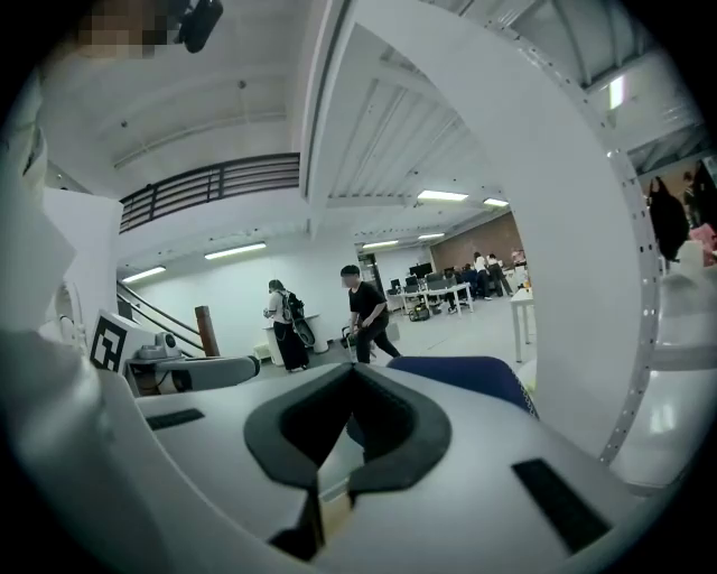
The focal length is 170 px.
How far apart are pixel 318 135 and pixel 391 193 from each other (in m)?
2.02

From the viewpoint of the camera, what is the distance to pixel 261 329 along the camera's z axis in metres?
3.23

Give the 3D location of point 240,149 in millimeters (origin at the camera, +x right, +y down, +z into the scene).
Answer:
(-3242, -3686, 3400)

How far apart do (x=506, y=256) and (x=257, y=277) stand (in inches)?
258.40

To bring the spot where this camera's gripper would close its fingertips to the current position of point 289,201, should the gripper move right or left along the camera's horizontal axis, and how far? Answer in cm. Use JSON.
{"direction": "left", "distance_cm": 106.9}

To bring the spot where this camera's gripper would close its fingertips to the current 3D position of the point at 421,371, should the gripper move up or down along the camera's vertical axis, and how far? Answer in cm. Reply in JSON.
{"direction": "down", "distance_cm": 14.0}

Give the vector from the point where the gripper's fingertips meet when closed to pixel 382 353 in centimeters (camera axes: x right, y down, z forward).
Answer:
(50.6, 134.7, 303.7)

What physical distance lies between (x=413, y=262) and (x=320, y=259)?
12.156 feet

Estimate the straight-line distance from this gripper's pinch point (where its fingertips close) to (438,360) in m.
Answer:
0.29

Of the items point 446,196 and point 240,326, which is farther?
point 240,326

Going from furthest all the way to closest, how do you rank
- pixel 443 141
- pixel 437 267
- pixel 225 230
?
pixel 437 267, pixel 225 230, pixel 443 141

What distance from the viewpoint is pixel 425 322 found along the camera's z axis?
4382 millimetres

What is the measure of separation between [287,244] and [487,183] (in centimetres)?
488.0

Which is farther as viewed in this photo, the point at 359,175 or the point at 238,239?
the point at 238,239

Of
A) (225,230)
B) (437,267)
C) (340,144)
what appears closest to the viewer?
(340,144)

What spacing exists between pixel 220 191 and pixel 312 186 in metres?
1.69

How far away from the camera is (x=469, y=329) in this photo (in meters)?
2.98

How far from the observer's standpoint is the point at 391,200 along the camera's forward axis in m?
3.13

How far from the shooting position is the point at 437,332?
11.161ft

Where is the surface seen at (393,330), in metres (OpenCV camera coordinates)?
(0.829, 1.082, 3.691)

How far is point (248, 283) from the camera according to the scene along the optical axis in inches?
128.34

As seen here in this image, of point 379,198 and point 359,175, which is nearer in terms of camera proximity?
point 359,175

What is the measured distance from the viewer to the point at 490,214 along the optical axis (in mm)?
4069

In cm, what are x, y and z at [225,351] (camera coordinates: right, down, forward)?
(-275.6, 145.3, 287.7)

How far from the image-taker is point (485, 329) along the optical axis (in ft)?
8.89

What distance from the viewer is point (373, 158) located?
198.6 centimetres

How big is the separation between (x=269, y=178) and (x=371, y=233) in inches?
129.60
